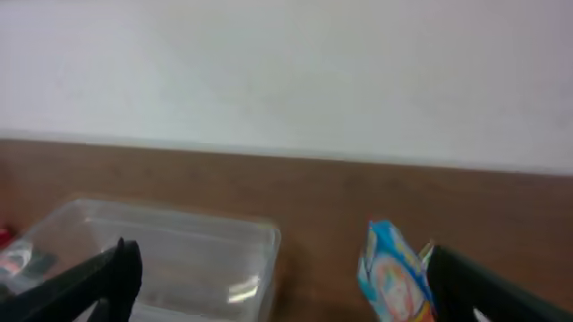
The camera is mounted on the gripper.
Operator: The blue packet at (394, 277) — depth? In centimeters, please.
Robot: ~31.1 cm.
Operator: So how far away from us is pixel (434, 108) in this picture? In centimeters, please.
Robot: ~55.4 cm.
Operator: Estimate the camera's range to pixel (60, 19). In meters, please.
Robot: ~0.615 m.
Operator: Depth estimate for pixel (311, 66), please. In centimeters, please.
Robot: ~55.8 cm.
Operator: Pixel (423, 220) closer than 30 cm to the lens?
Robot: No.
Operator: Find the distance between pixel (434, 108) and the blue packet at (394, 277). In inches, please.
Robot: ~14.7 in.
